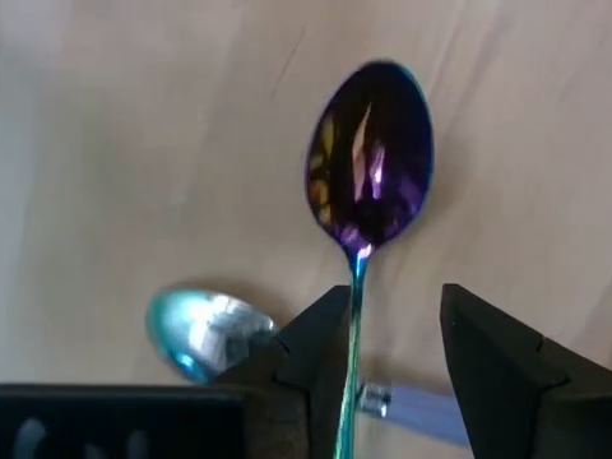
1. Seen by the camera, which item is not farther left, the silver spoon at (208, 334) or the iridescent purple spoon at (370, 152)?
the iridescent purple spoon
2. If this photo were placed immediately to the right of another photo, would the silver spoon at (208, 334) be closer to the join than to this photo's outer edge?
yes
